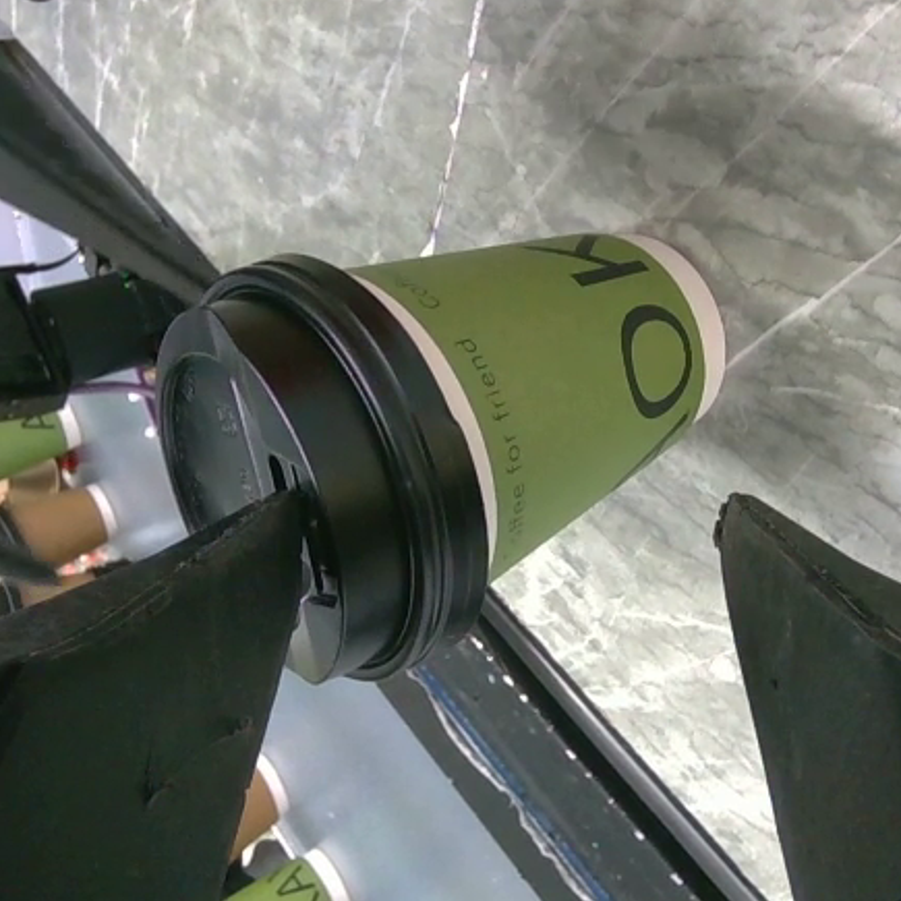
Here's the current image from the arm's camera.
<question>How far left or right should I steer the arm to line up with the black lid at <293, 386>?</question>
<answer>For the black lid at <293, 386>: 1.4 inches to the left.</answer>
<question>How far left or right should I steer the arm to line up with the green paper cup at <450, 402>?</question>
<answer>For the green paper cup at <450, 402>: 0.4 inches to the left.</answer>
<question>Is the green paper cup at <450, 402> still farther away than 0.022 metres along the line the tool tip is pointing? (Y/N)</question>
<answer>N</answer>
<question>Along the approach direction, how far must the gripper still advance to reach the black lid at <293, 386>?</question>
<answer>Looks like 0.3 inches.</answer>
